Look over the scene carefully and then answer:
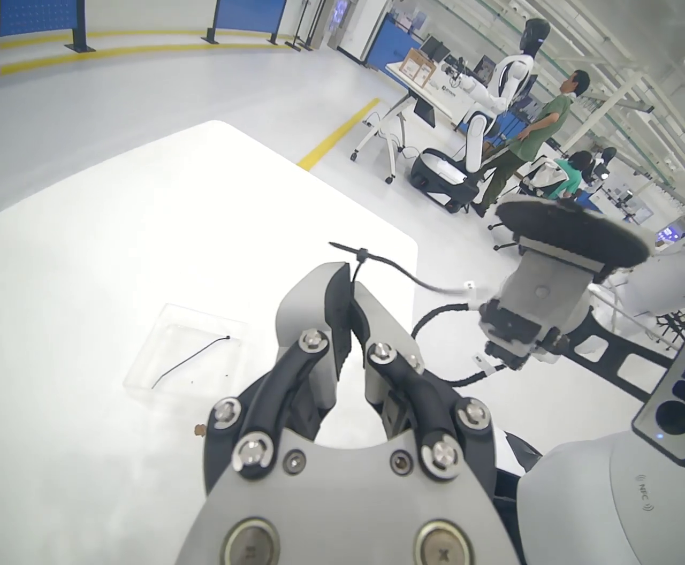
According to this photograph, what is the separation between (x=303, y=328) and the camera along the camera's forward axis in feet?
0.317

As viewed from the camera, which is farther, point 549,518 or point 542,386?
point 542,386

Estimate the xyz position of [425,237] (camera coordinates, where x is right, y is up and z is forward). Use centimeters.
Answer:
(68.1, 40.2, 228.2)

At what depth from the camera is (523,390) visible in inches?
69.33

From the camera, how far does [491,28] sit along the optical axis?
13.950 ft

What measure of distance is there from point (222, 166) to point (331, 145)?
2.270 meters

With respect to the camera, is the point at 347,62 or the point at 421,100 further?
the point at 347,62

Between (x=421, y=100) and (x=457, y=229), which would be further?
(x=457, y=229)

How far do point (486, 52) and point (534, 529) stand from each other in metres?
6.727

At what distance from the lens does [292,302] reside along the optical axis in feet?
0.328

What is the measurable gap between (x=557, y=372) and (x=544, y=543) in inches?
89.53

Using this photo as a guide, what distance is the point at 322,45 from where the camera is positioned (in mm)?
4689

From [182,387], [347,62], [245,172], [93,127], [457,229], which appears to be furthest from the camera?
[347,62]

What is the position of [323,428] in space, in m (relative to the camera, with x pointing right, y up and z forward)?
(-0.032, -0.185, 0.318)

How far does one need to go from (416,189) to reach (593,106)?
4.792 meters

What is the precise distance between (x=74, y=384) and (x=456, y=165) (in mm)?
3074

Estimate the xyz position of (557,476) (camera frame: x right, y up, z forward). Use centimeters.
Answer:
(30.2, -28.3, 34.1)

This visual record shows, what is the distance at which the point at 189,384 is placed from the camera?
278 mm

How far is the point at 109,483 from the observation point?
8.07 inches

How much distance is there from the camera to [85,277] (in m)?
0.287

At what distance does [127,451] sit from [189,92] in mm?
2639

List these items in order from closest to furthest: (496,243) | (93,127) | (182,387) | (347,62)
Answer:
(182,387) → (93,127) → (496,243) → (347,62)

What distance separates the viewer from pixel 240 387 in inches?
11.82
